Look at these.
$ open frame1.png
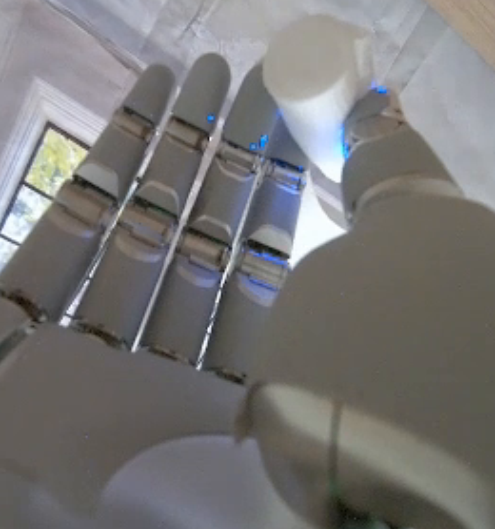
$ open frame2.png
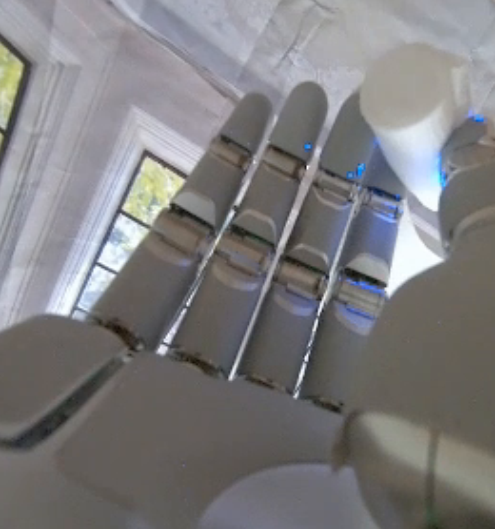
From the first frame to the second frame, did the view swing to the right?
no

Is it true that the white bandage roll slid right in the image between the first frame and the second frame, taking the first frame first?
yes

